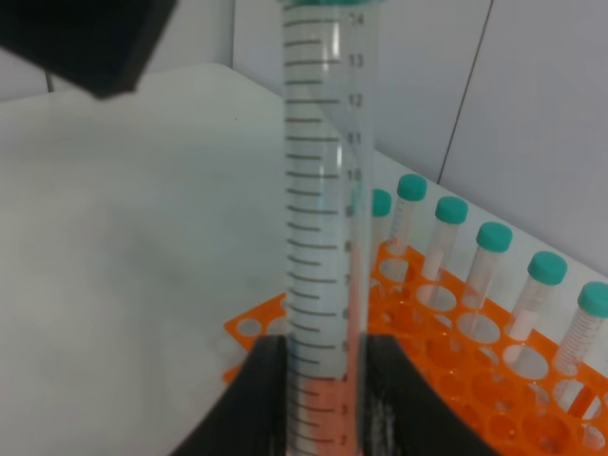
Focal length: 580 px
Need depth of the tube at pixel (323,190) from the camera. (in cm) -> 9.8
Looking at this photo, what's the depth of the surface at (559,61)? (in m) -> 0.512
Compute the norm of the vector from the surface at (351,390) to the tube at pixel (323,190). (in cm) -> 3.7
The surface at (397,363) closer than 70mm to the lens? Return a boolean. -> false
